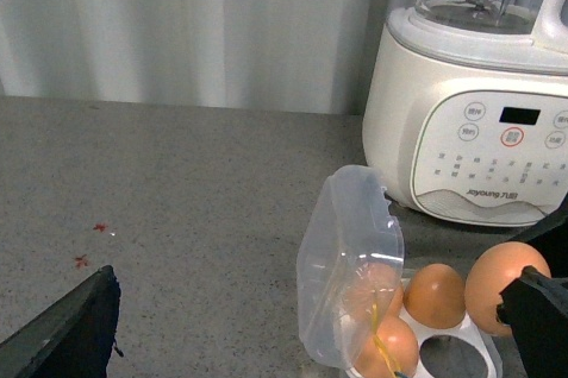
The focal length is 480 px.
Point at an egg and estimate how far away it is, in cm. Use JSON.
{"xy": [435, 307], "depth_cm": 31.9}
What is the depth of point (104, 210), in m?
0.468
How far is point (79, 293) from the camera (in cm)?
8.8
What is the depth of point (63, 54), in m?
0.666
